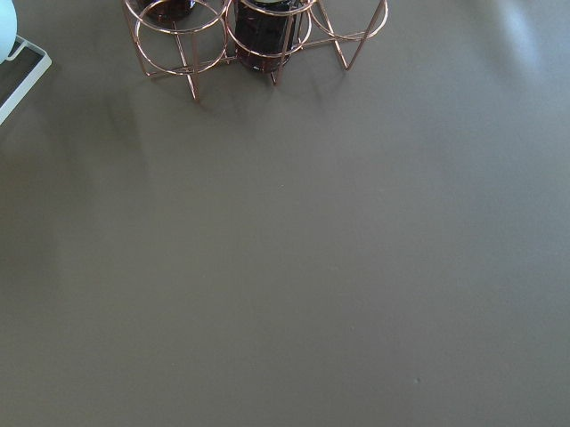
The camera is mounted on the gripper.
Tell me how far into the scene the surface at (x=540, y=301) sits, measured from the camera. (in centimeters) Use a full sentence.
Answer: The surface at (x=540, y=301) appears at a camera distance of 44.8 cm.
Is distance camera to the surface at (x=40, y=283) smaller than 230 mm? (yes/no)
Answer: No.
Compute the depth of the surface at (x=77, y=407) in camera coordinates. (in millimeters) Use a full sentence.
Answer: In this image, the depth of the surface at (x=77, y=407) is roughly 356 mm.
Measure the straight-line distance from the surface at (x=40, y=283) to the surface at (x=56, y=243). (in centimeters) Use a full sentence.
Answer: The surface at (x=40, y=283) and the surface at (x=56, y=243) are 3.9 cm apart.
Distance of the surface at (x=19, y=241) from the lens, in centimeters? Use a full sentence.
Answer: Relative to the camera, the surface at (x=19, y=241) sits at a depth of 38.3 cm.
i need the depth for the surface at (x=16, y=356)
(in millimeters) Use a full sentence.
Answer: The camera sees the surface at (x=16, y=356) at a depth of 359 mm.
